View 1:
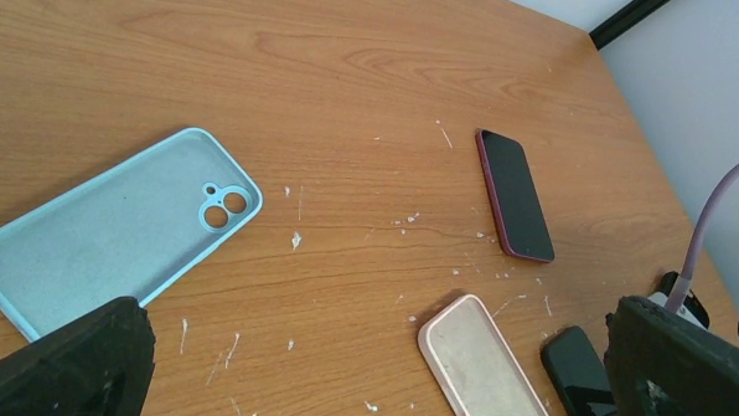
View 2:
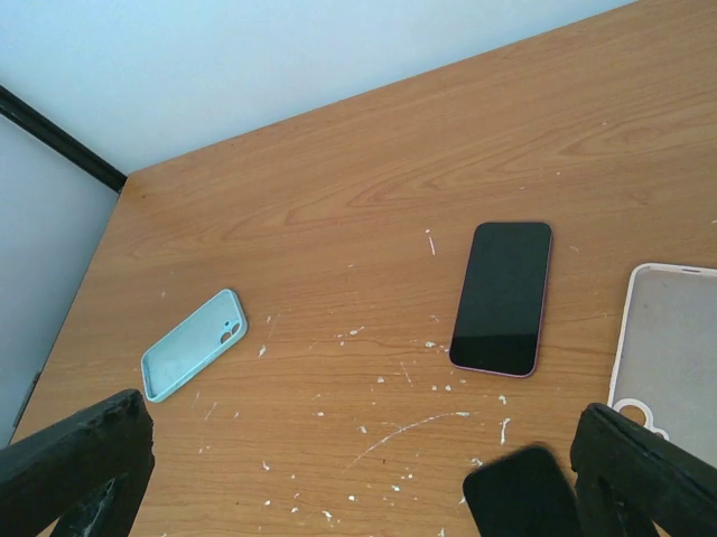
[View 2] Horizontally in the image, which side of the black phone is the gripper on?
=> Left.
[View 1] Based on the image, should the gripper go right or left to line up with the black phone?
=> Right.
